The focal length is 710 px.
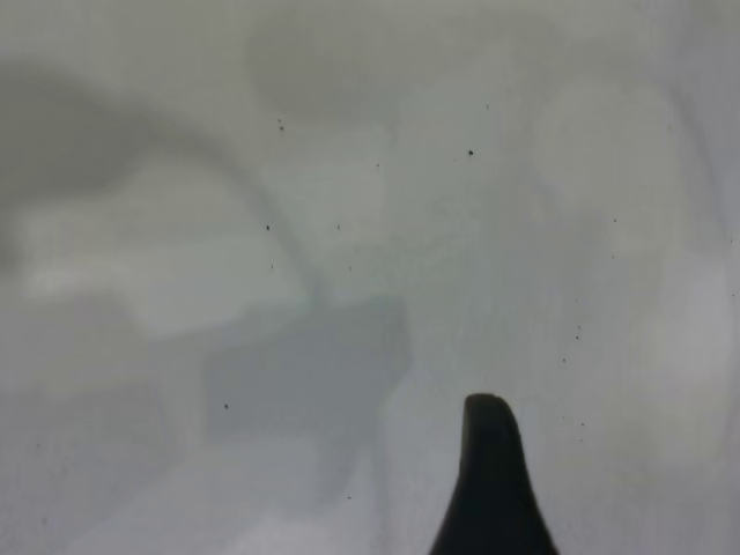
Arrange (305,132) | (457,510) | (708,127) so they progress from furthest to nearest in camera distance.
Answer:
(708,127) → (305,132) → (457,510)

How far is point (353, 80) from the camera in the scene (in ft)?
0.46

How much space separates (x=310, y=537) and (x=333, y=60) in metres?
0.10

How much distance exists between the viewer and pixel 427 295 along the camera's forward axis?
0.15m

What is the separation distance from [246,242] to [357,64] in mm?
42

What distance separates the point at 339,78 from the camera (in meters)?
0.14

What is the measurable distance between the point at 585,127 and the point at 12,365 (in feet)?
0.42

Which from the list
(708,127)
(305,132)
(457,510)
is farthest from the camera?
(708,127)

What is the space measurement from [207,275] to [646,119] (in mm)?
113

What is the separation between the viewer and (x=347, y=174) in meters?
0.14

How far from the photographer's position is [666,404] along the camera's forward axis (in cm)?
18.8

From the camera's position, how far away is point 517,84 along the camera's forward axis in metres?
0.16

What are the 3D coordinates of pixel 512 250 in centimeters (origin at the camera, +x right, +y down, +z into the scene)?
(3.1, -0.8, 16.1)

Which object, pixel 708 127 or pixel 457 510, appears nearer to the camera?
pixel 457 510

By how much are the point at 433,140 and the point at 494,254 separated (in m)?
0.03

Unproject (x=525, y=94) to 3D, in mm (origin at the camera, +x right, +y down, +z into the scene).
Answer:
(33, -43, 158)

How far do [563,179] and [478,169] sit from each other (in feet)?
0.08

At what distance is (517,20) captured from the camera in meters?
0.15

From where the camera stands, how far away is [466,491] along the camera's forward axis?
9.4cm

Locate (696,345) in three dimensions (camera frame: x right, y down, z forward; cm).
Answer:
(8.5, 1.6, 19.0)

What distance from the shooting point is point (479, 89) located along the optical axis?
0.15m

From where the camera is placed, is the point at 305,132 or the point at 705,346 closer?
the point at 305,132

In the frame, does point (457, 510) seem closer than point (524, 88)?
Yes
